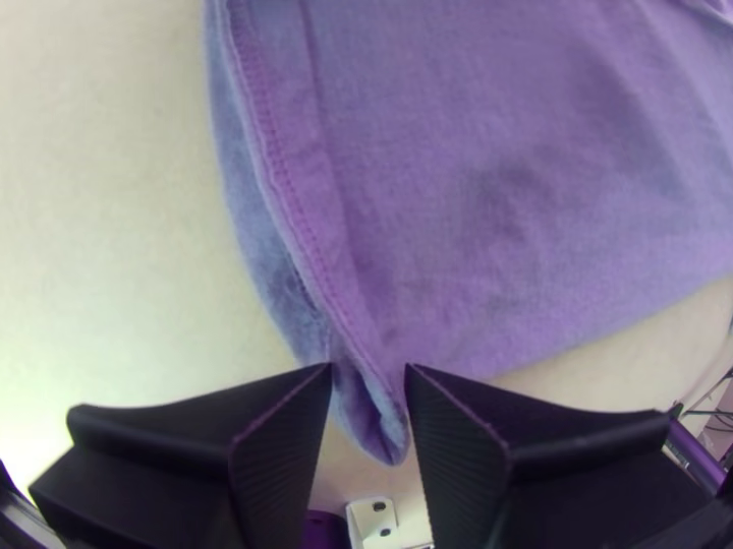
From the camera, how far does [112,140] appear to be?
8.6cm

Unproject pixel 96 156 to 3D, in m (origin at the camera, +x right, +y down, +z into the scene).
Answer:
(-0.089, -0.040, 0.086)

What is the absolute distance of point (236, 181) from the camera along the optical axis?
0.324ft

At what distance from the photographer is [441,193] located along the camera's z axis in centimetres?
11.3

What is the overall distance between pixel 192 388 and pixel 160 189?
0.079m

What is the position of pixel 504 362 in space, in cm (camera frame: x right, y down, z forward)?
(6.1, 3.9, 14.4)

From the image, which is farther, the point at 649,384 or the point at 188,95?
the point at 649,384

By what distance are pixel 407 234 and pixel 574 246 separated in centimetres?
7.5

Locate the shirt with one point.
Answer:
[534,173]

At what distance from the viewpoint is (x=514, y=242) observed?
0.405 ft

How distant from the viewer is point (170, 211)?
3.89 inches

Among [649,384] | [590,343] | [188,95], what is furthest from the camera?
[649,384]

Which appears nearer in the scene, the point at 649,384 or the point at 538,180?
the point at 538,180

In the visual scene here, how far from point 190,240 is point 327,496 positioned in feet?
0.491

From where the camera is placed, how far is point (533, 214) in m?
0.121

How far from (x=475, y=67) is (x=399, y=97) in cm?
2.9

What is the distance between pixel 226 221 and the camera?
10.3 centimetres

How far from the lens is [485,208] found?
0.117 meters
